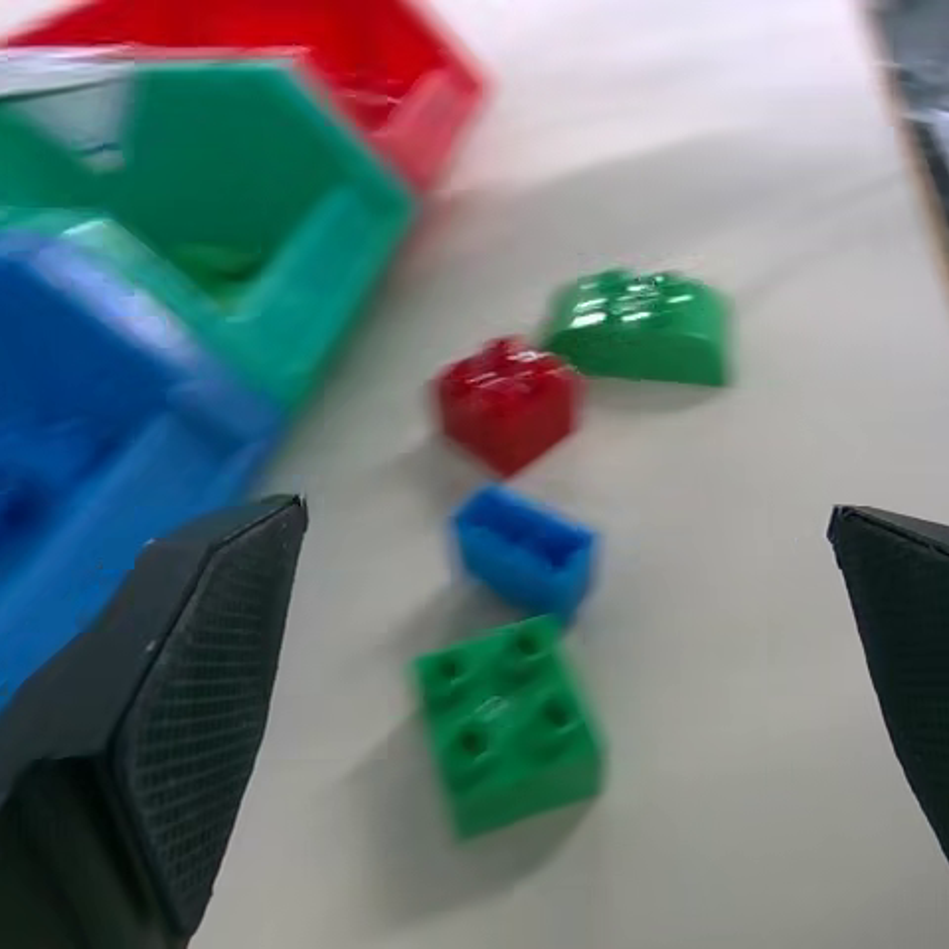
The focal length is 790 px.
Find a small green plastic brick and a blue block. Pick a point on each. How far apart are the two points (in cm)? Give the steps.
Small green plastic brick: pixel (517, 742), depth ≈ 14.7 cm
Blue block: pixel (520, 548), depth ≈ 18.4 cm
Offset across the image ≈ 3.3 cm
Depth offset = 18.4 - 14.7 = 3.7 cm
Total distance = √(offset across the image² + depth offset²) = √(3.3² + 3.7²) = 5.0 cm
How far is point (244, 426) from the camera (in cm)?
19.2
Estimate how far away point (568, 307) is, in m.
0.26
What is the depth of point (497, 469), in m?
0.23
